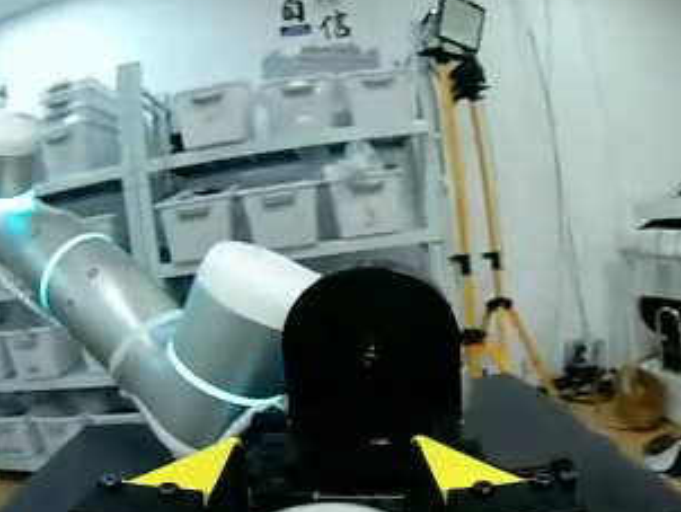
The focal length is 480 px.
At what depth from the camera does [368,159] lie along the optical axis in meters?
1.652

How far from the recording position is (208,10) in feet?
7.268

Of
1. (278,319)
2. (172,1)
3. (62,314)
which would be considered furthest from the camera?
(172,1)

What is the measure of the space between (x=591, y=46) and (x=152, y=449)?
2.933 m

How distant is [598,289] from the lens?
2.382m

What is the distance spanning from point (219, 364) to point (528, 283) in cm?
229.5

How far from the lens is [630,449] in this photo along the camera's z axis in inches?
62.04

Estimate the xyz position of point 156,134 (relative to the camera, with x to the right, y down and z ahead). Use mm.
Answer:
(-867, -586, 2092)

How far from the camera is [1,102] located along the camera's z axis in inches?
83.63

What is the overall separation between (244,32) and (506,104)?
4.621ft

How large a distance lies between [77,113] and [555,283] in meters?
2.405

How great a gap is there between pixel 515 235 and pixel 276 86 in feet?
4.551

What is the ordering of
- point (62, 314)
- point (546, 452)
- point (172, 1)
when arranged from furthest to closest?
point (172, 1) → point (546, 452) → point (62, 314)

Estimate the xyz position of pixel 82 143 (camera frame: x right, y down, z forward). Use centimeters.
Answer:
(-99.5, -44.8, 161.4)

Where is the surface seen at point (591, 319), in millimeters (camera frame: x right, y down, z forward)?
(1410, 339, 2385)

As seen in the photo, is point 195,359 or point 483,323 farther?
point 483,323

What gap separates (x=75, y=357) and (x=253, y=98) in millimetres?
1282

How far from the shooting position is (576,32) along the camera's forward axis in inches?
92.37

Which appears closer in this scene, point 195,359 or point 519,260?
point 195,359

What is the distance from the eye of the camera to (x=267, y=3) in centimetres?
223.5

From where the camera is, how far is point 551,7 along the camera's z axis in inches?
91.81

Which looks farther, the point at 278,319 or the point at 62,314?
the point at 62,314

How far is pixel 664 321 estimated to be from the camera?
4.264 feet
